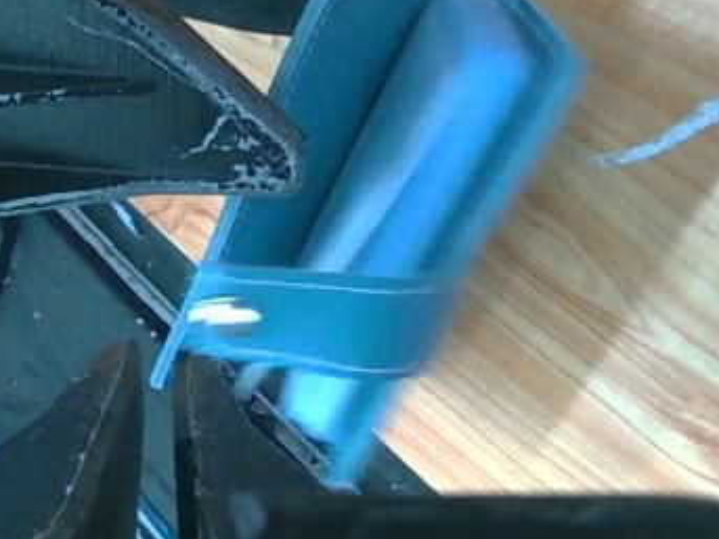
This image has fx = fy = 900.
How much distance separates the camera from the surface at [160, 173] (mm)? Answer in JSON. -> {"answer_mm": 168}
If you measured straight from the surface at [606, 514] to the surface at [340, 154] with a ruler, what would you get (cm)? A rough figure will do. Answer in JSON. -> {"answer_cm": 16}
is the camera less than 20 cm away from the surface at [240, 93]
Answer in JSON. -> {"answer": true}
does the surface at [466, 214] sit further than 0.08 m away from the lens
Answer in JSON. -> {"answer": true}
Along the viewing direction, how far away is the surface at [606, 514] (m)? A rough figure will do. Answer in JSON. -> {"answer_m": 0.04}
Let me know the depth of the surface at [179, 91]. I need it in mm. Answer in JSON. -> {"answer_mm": 157}
